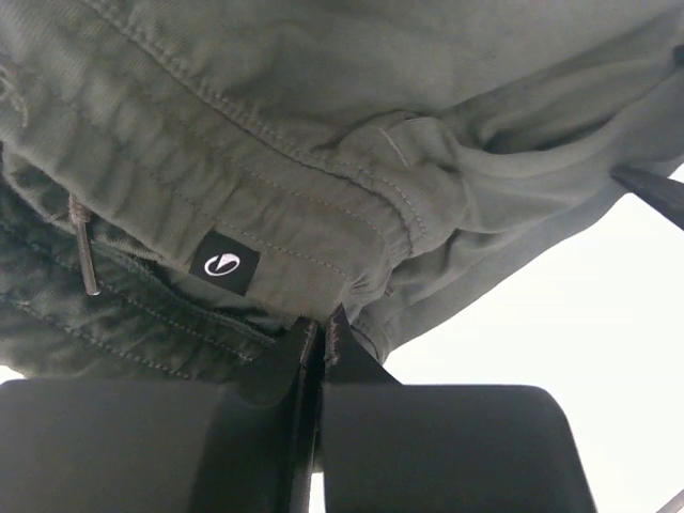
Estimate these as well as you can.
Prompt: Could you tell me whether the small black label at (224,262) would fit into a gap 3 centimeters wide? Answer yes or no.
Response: Yes.

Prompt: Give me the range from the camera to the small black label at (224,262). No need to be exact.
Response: Approximately 13 centimeters.

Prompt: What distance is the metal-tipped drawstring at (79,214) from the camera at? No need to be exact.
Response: Approximately 13 centimeters.

